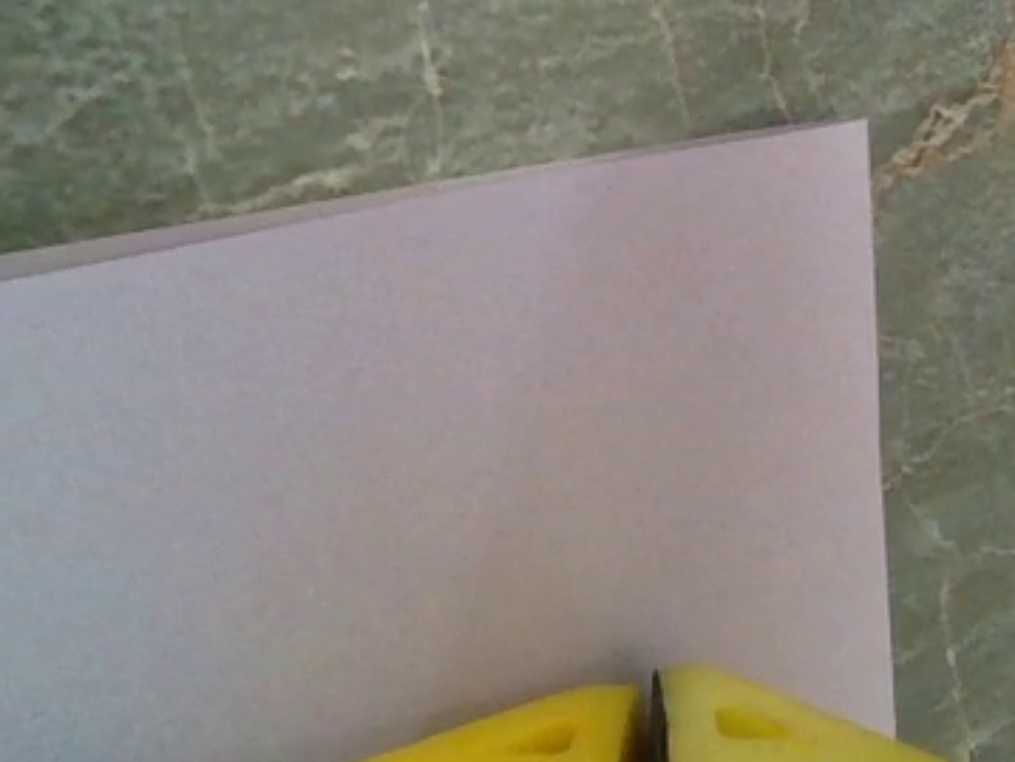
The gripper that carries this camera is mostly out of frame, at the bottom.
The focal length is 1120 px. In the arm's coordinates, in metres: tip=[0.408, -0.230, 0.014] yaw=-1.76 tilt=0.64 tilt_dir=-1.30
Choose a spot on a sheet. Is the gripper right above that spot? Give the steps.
Sheet: pixel (290, 482)
Going straight down, the gripper lands at: (629, 726)
Gap right in the image: about -0.027 m
Gap up in the image: about 0.026 m
Image right, in the arm's axes = (cos(yaw), sin(yaw)) = (cos(-1.76), sin(-1.76)) = (-0.188, -0.982)
Image up, in the arm's axes = (-sin(yaw), cos(yaw)) = (0.982, -0.188)
Move = gap right * image right + gap up * image up = -0.027 * (-0.188, -0.982) + 0.026 * (0.982, -0.188) = (0.031, 0.022) m
Goal = tip + move = (0.408, -0.230) + (0.031, 0.022) = (0.439, -0.208) m
Distance to move = sqrt(0.031^2 + 0.022^2) = 0.038 m
Lined up (within 0.02 m)? 0.038 >= 0.02, so no
